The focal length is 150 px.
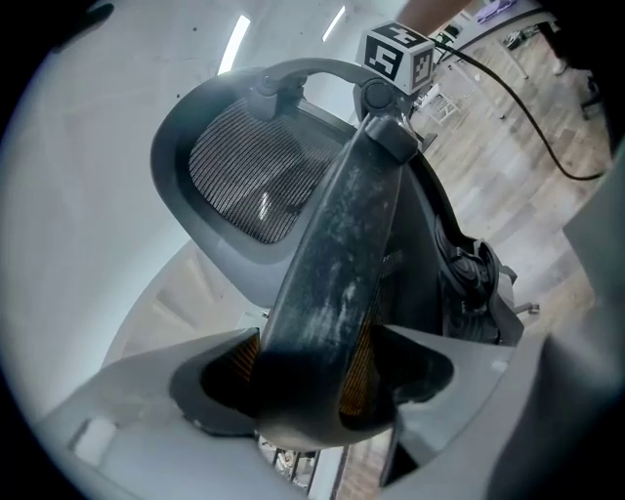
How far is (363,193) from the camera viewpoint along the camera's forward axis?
0.112 metres

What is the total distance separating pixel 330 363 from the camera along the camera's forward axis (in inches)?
3.35

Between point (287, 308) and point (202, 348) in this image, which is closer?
point (202, 348)

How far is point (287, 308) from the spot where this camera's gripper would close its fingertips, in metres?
0.036

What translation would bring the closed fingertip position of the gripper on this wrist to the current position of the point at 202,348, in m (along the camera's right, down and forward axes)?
(-0.067, -0.003, -0.052)

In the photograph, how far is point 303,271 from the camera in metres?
0.097

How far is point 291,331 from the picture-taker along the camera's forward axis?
0.089m

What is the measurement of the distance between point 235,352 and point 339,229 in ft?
0.341

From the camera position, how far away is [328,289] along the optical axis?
0.318 feet

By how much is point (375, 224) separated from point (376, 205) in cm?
1.7

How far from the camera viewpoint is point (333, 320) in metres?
0.093

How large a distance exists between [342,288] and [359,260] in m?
0.024

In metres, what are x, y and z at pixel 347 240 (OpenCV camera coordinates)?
(0.023, -0.008, 0.104)

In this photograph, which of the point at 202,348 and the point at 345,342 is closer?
the point at 202,348

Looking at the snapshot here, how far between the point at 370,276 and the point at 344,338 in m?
0.047

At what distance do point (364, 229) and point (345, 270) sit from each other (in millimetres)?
34

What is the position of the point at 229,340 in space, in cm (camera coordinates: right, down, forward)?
(-5.2, 5.3, 7.4)

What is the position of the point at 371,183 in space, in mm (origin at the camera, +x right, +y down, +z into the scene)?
(49, -60, 116)

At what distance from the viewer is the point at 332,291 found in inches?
3.81

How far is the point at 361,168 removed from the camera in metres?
0.117

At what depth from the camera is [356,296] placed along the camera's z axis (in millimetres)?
98

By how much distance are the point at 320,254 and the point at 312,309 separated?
3.7cm
